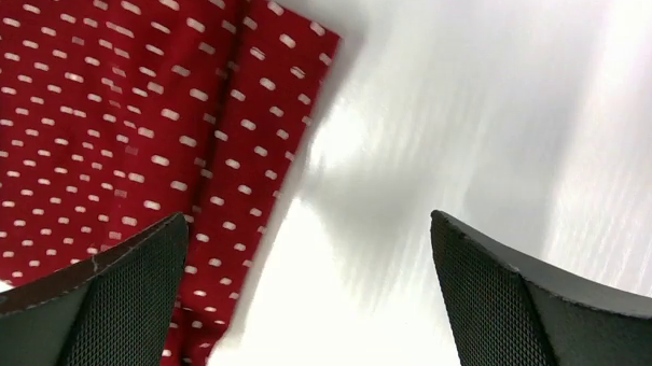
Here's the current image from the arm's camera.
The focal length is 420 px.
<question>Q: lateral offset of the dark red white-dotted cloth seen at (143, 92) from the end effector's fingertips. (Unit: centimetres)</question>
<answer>left: 6.7 cm</answer>
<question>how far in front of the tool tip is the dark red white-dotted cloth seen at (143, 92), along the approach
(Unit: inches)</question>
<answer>2.1 in</answer>
